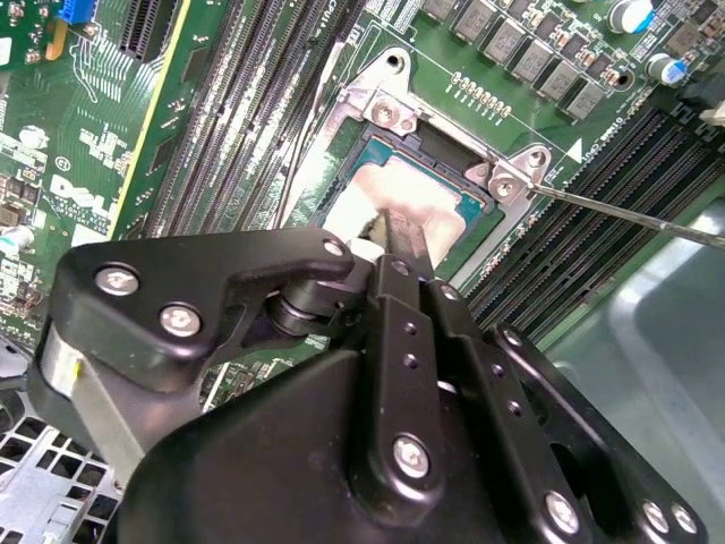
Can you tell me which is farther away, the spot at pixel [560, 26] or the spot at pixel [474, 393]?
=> spot at pixel [560, 26]
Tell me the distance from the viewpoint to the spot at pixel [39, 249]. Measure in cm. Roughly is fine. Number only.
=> 18
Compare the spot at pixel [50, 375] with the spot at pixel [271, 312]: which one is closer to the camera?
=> spot at pixel [50, 375]
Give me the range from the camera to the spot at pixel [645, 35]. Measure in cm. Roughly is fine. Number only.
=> 13
